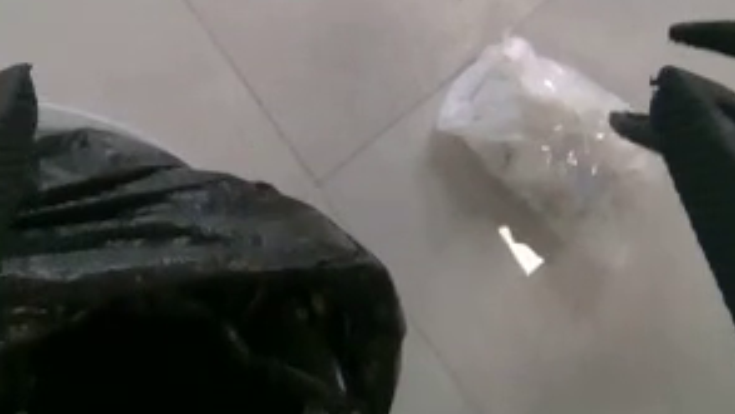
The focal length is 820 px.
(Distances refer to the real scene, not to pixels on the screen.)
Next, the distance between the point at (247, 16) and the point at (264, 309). Approx. 31.5 centimeters
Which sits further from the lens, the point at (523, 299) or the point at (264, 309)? The point at (523, 299)
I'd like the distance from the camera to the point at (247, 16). Approx. 52.3 centimeters
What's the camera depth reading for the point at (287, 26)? Approx. 53.3 centimeters
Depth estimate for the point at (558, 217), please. Approx. 60.6 centimeters
